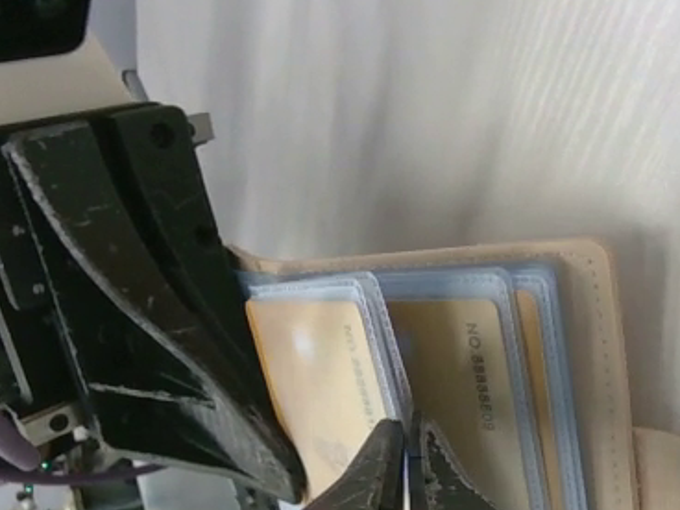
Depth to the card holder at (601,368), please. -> 13.5cm
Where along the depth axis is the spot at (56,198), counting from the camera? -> 20.1cm
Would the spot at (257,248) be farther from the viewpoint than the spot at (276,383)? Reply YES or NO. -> YES
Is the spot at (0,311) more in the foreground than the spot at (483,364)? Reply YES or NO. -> NO
